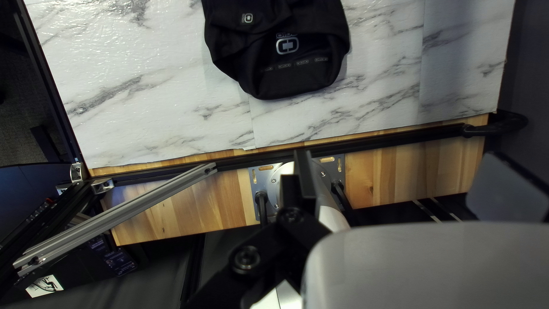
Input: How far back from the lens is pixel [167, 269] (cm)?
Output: 101.6 centimeters
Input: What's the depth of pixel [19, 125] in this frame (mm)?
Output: 1373 millimeters
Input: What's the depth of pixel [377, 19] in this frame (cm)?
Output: 49.1 centimeters
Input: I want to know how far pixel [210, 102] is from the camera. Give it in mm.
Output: 519 millimeters
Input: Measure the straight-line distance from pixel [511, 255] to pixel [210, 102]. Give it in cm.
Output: 48.9 centimeters
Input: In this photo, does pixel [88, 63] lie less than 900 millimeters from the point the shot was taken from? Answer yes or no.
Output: Yes
